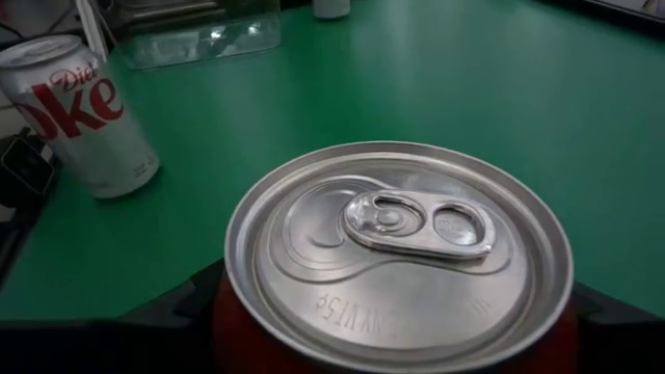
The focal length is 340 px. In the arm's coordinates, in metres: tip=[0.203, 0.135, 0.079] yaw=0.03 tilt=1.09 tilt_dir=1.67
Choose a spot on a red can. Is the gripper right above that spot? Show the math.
Red can: pixel (395, 261)
Where the gripper would land: (368, 245)
Offset right in the picture ≈ 0.005 m
Offset up in the picture ≈ -0.026 m
Picture right, in the arm's axes = (cos(yaw), sin(yaw)) = (cos(0.03), sin(0.03)) = (1.000, 0.030)
Picture up, in the arm's axes = (-sin(yaw), cos(yaw)) = (-0.030, 1.000)
Move = offset right × picture right + offset up × picture up = 0.005 × (1.000, 0.030) + (-0.026) × (-0.030, 1.000) = (0.006, -0.026) m
Goal = tip + move = (0.203, 0.135) + (0.006, -0.026) = (0.209, 0.109) m
Distance to move = √(0.006² + (-0.026)²) = 0.027 m
Lined up (within 0.02 m)? 0.027 ≥ 0.02, so no
